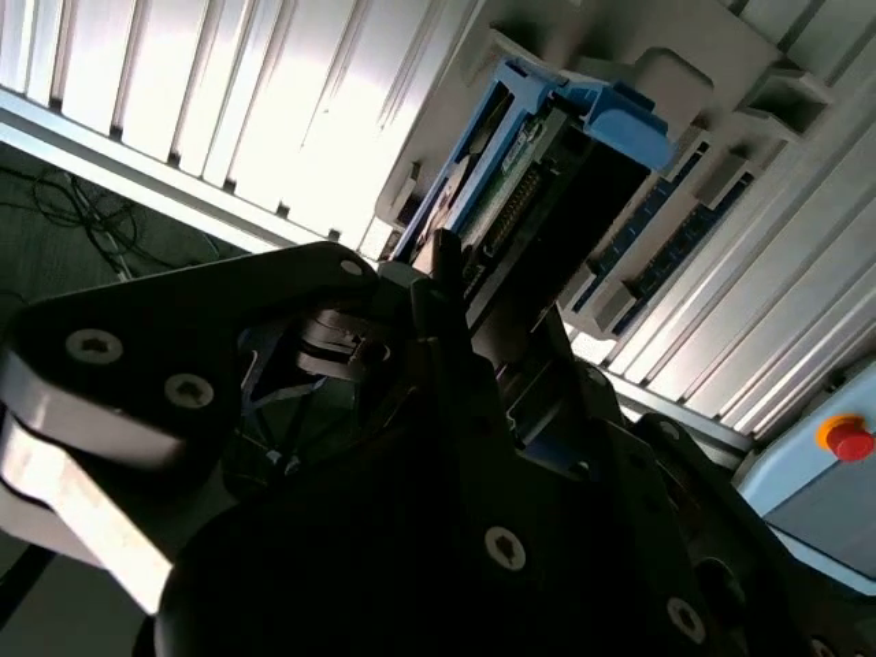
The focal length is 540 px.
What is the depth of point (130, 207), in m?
1.253
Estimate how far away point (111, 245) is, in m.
1.297
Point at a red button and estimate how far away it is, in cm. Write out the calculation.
Location: (850, 441)
Edge pixels: (840, 425), (863, 459)
Span in pixels = sqrt((863 - 840)^2 + (459 - 425)^2) = 41 px
Physical span ≈ 3.0 cm
Distance from the camera = focal length * physical span / span in pixels = 540 * 3.0 / 41 = 39.5 cm
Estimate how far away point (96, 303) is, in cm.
7.6
